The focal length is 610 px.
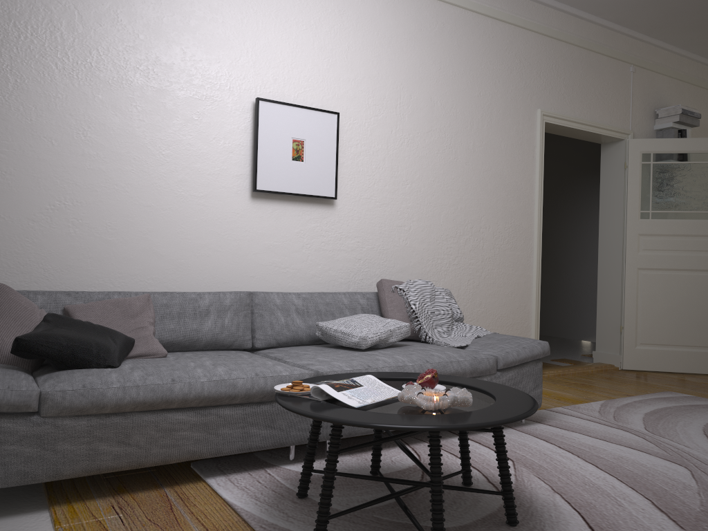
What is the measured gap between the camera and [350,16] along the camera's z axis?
416 cm

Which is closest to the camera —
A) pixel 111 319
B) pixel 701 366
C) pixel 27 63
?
pixel 111 319

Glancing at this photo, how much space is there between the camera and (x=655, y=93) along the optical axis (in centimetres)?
606

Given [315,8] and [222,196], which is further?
[315,8]

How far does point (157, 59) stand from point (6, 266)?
1.38 meters

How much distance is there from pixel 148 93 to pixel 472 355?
7.62 feet

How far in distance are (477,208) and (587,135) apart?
1648 mm

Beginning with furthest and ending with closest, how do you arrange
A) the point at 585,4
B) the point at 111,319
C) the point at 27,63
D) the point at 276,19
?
the point at 585,4, the point at 276,19, the point at 27,63, the point at 111,319

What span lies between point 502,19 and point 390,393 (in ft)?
12.2

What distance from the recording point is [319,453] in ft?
9.55

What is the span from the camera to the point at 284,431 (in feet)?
8.76

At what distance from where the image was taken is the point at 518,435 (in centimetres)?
333

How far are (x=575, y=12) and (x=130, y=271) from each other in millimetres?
4275

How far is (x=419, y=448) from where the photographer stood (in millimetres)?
3032

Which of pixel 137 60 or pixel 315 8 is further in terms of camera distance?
pixel 315 8

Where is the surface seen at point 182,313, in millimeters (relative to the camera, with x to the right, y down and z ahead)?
(-1026, 248, 3202)

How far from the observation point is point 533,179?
16.9 feet

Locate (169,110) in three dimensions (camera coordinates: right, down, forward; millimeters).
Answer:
(-1201, -890, 3511)

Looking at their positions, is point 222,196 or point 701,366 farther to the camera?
point 701,366

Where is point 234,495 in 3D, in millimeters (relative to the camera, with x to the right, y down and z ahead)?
(-553, 879, 2349)

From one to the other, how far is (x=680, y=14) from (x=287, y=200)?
3978 millimetres

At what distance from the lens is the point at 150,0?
3450mm

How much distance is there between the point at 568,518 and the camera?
7.27 ft
